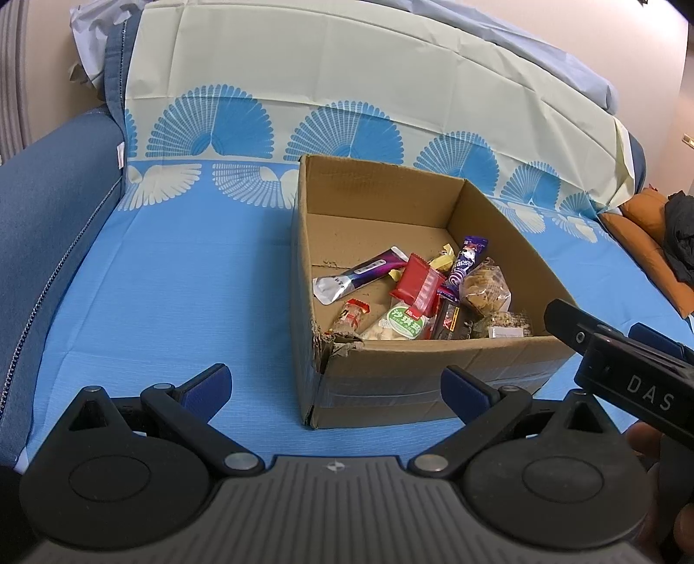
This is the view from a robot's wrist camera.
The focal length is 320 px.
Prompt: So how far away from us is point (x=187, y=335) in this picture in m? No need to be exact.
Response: 0.33

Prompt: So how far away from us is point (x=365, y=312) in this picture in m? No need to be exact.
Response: 0.35

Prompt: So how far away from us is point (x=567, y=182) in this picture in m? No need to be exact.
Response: 0.82

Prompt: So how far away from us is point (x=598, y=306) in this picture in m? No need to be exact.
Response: 0.51

